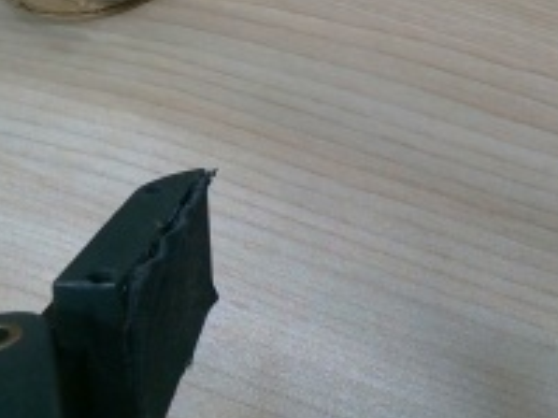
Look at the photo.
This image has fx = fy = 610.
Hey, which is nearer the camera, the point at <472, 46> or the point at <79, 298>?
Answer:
The point at <79, 298>
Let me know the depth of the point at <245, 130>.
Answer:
17 cm
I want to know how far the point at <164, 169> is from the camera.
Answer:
16 cm
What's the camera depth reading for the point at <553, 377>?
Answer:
13 cm
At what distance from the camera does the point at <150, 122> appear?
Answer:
17 cm
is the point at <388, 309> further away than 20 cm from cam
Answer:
No
